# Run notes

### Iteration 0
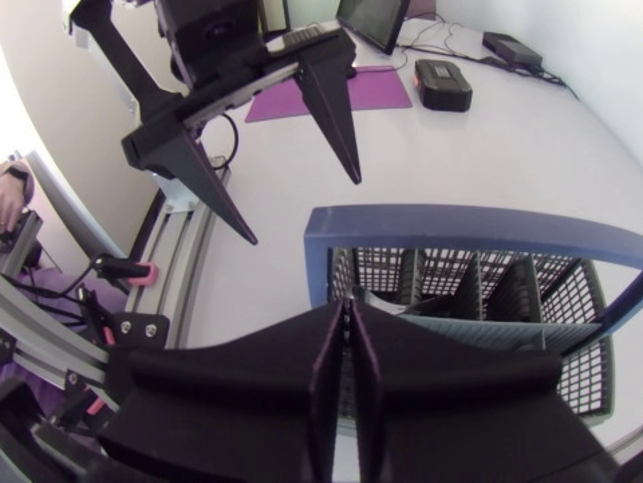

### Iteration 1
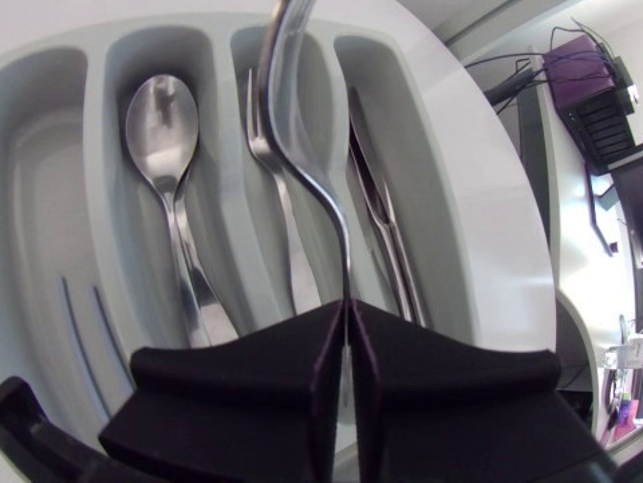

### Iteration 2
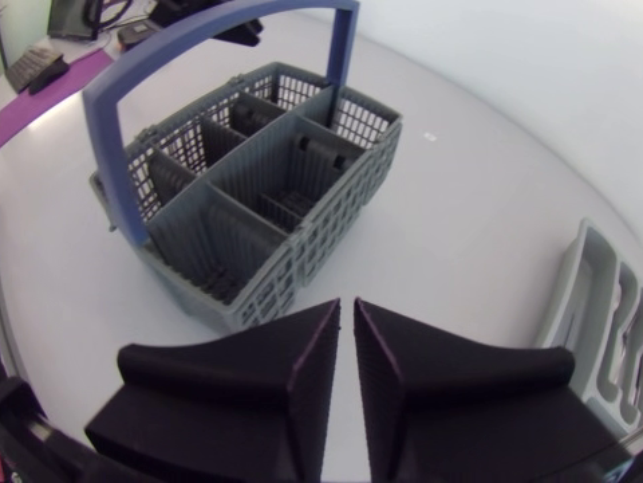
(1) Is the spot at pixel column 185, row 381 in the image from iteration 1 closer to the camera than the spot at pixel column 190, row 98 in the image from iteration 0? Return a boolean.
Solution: True
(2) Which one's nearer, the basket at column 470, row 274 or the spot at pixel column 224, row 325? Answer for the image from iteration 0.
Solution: The basket at column 470, row 274
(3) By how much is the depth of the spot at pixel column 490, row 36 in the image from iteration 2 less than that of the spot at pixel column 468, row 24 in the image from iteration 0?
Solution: 0.683 meters
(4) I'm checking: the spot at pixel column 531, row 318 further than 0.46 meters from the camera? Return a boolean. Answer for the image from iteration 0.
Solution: False
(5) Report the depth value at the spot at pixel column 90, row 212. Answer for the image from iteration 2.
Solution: 0.285 meters
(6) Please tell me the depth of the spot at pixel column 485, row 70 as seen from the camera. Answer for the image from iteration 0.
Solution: 0.673 meters
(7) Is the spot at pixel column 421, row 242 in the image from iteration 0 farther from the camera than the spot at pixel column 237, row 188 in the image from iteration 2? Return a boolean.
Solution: False
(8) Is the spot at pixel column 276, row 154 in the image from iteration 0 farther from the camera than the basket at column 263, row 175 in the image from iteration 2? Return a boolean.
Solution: True
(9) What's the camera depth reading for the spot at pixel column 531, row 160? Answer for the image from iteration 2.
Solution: 0.461 meters
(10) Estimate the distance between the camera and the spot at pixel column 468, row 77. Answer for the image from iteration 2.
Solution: 0.561 meters
